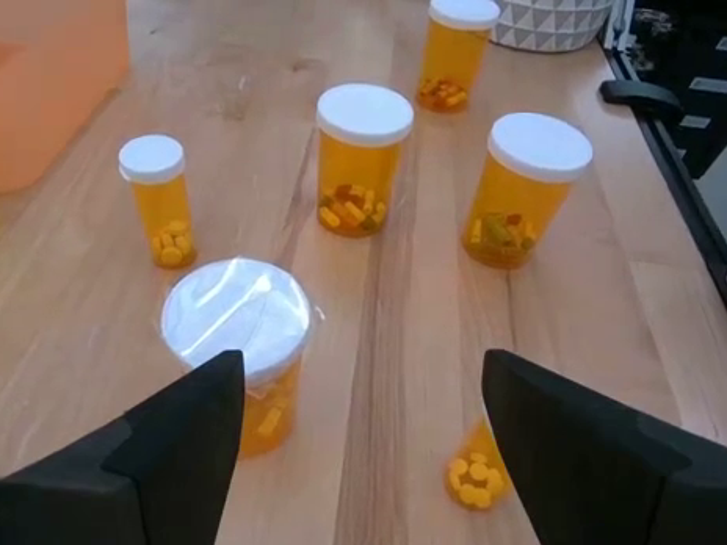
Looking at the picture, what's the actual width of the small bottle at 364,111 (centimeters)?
The small bottle at 364,111: about 3.8 cm.
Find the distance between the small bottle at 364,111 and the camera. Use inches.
It's 9.1 in away.
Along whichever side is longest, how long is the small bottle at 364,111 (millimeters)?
Estimated 74 mm.
